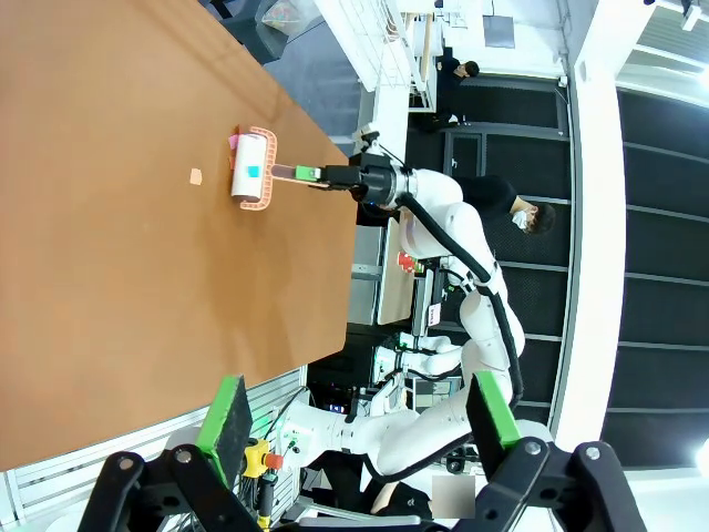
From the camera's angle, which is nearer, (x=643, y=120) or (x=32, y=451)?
(x=32, y=451)

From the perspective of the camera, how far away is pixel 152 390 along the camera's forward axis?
459mm

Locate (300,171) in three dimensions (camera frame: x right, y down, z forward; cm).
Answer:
(-8.8, -16.6, 64.5)

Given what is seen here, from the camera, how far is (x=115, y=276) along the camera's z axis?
1.295 ft

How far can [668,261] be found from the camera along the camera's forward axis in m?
3.025

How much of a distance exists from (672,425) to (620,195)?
2.372 metres

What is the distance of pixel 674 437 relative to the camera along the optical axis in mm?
2887

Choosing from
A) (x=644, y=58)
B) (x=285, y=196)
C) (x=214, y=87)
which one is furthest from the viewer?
(x=644, y=58)

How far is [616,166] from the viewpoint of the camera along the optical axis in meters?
3.129

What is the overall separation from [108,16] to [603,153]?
395.7cm

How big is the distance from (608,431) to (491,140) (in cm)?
311.6

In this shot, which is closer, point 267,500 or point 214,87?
point 214,87

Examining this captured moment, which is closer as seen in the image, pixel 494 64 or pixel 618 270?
pixel 618 270

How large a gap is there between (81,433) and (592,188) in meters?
3.886

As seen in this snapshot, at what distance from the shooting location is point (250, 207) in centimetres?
63.6

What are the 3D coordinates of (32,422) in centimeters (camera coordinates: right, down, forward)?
(-31.0, 14.5, 27.8)

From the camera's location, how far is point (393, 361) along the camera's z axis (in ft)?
7.245

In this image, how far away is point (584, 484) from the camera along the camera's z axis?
0.302 ft

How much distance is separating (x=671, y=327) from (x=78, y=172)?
4317mm

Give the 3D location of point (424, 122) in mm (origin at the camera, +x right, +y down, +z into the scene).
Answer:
(710, -1502, 3811)

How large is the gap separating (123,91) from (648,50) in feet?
14.302

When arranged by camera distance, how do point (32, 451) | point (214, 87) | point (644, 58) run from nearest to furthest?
point (32, 451) → point (214, 87) → point (644, 58)

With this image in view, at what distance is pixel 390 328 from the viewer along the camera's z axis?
245.3cm
